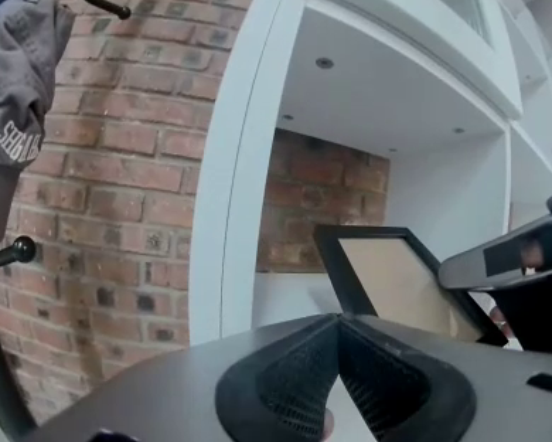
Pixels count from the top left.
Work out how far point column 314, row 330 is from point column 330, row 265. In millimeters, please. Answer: 74 millimeters
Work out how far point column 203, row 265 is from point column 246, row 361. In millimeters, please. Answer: 47 millimeters
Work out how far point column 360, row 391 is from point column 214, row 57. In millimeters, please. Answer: 515 millimeters
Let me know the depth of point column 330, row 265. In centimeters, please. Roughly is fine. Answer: 16 centimeters
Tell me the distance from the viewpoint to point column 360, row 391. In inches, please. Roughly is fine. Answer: 3 inches
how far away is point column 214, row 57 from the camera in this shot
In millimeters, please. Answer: 364 millimeters
